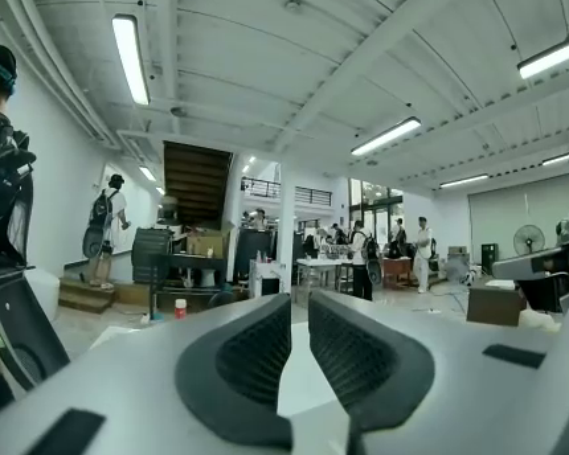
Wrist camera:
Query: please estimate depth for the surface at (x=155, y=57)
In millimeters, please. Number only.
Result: 1388
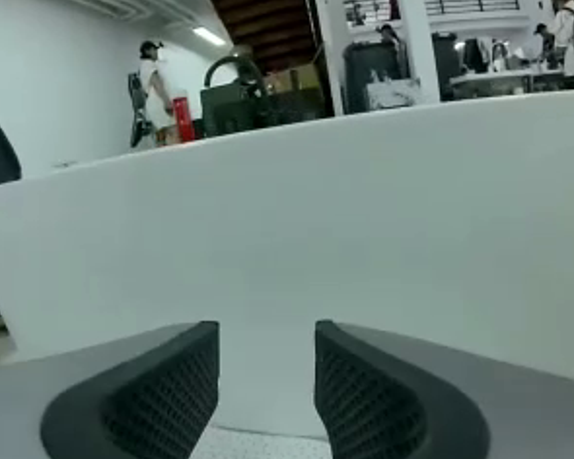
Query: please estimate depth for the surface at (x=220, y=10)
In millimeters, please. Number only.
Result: 3203
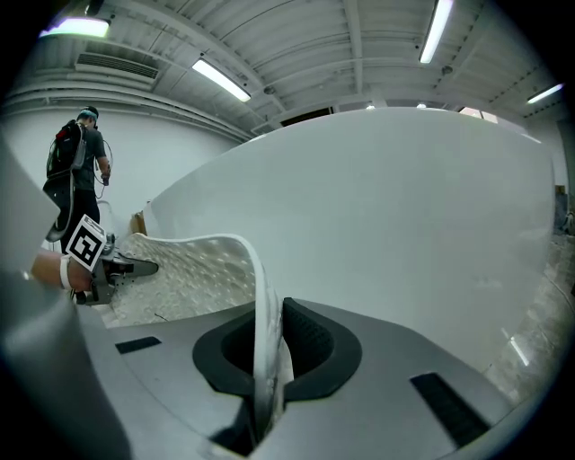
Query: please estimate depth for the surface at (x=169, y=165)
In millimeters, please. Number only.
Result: 1822
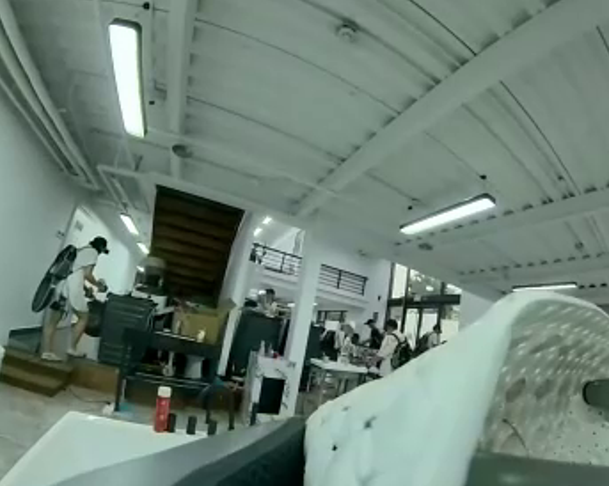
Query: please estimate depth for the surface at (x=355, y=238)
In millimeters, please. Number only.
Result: 4089
